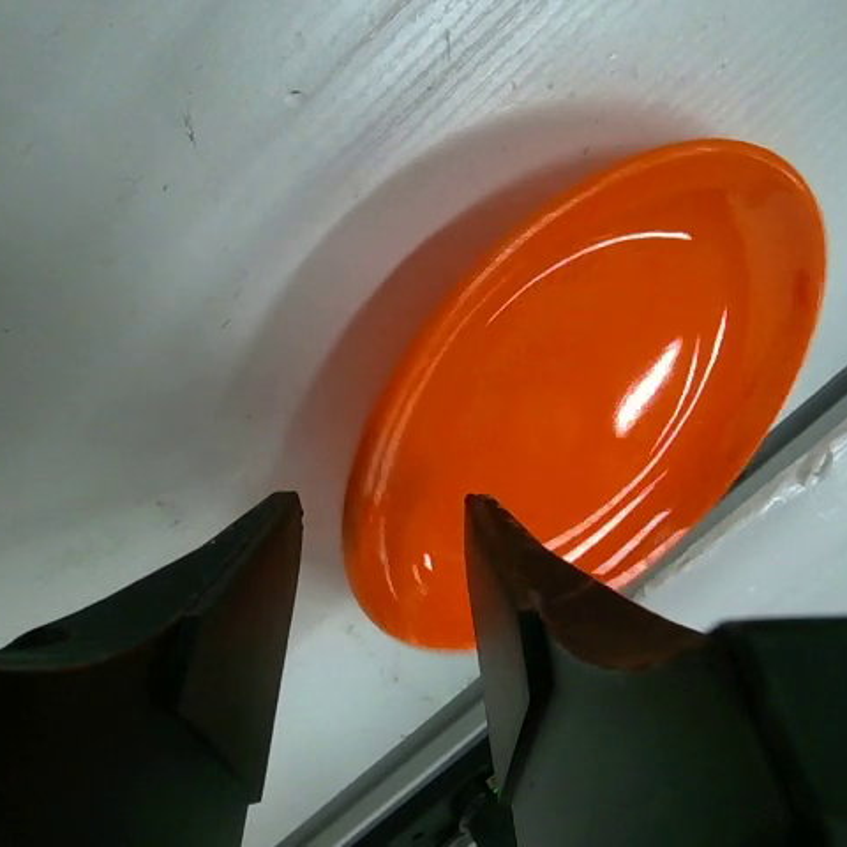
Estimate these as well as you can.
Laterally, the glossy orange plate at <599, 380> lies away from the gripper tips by 5.6 cm right.
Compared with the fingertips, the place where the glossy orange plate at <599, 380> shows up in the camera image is higher.
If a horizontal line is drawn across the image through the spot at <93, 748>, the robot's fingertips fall above it.
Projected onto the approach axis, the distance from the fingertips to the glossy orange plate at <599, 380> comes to 4.2 cm.
